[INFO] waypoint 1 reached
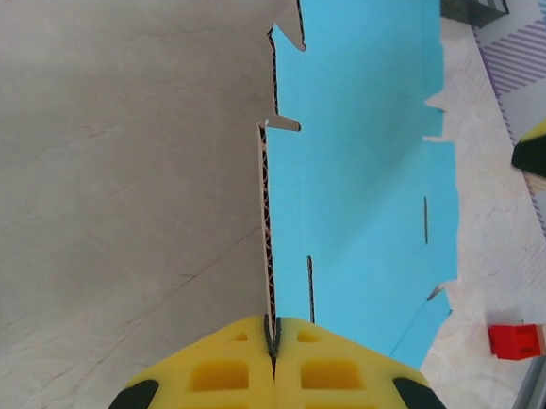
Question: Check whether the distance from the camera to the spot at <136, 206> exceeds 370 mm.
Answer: no

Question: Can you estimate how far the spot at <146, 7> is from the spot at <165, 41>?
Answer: The direct distance between the spot at <165, 41> and the spot at <146, 7> works out to 20 mm.

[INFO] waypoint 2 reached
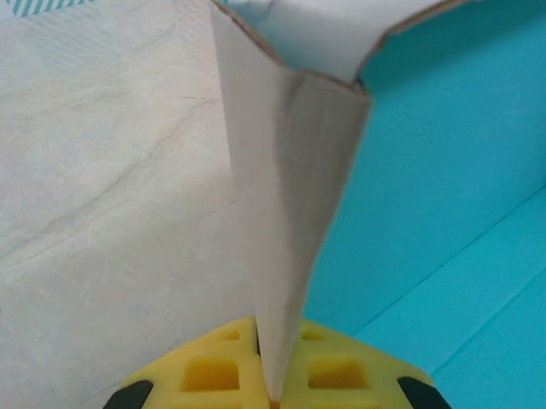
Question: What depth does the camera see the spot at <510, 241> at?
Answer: Measured from the camera, the spot at <510, 241> is 182 mm away.

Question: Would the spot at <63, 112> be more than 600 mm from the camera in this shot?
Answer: no

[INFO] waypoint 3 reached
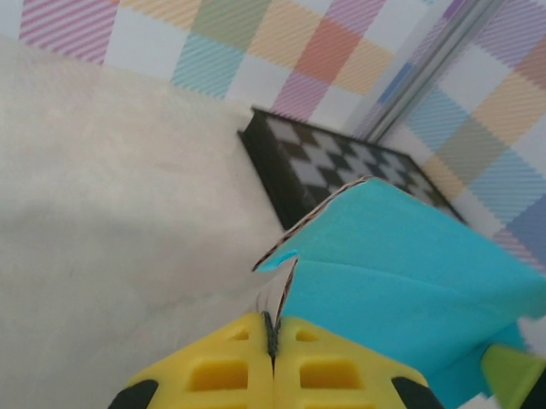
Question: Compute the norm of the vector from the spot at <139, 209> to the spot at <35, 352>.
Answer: Measured point to point, the spot at <139, 209> and the spot at <35, 352> are 140 mm apart.

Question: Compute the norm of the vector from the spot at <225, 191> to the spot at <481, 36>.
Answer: The Euclidean distance from the spot at <225, 191> to the spot at <481, 36> measures 533 mm.

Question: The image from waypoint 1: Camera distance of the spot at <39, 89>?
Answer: The camera is separated from the spot at <39, 89> by 154 mm.

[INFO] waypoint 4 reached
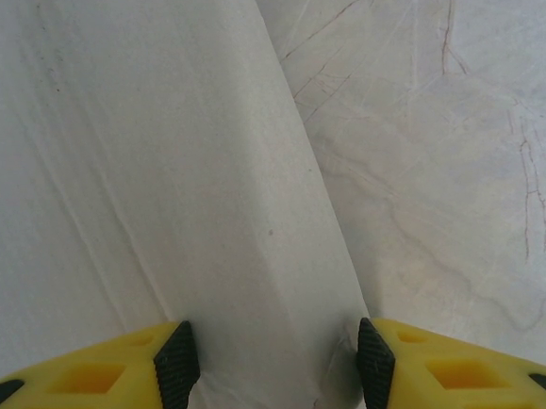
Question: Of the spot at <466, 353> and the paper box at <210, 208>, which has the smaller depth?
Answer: In this photo, of the spot at <466, 353> and the paper box at <210, 208>, the one closer to the camera is the spot at <466, 353>.

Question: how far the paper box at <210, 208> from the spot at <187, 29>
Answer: The vector from the paper box at <210, 208> to the spot at <187, 29> has a length of 45 mm.

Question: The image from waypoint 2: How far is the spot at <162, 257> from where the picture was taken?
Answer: The distance from the camera to the spot at <162, 257> is 192 mm.

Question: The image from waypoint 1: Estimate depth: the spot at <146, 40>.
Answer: The spot at <146, 40> lies at roughly 193 mm from the camera.

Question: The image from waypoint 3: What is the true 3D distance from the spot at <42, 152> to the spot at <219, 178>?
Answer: The Euclidean distance from the spot at <42, 152> to the spot at <219, 178> measures 170 mm.

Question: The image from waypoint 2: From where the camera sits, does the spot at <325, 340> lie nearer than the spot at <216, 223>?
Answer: yes

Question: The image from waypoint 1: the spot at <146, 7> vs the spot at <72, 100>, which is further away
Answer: Of the spot at <146, 7> and the spot at <72, 100>, the more remote from the camera is the spot at <146, 7>.

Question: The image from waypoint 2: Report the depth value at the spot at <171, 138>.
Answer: The camera depth at the spot at <171, 138> is 255 mm.

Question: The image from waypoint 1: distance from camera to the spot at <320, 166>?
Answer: The depth of the spot at <320, 166> is 143 mm.

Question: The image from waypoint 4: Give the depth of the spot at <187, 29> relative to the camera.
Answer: Looking through the camera, the spot at <187, 29> is about 90 mm away.

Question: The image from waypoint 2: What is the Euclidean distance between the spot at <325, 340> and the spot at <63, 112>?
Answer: The spot at <325, 340> and the spot at <63, 112> sit about 288 mm from each other.

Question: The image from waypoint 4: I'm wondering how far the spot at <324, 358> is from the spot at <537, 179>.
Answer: Between the spot at <537, 179> and the spot at <324, 358>, the distance is 70 mm.

